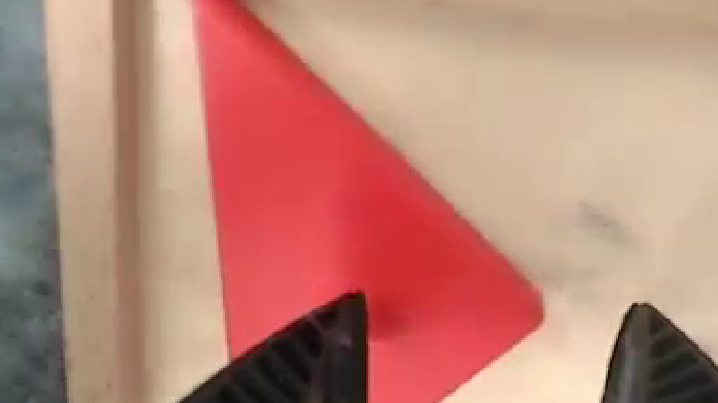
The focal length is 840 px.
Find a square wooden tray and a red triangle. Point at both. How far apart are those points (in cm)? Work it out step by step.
Square wooden tray: at (696, 134), depth: about 12.3 cm
Red triangle: at (328, 216), depth: about 13.0 cm
Gap in the image plane: about 5.6 cm
Depth gap = 13.0 - 12.3 = 0.7 cm
Total distance = sqrt(gap in the image plane^2 + depth gap^2) = sqrt(5.6^2 + 0.7^2) = 5.6 cm
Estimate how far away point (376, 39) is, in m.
0.122
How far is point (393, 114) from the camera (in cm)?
12.6
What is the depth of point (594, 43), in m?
0.119
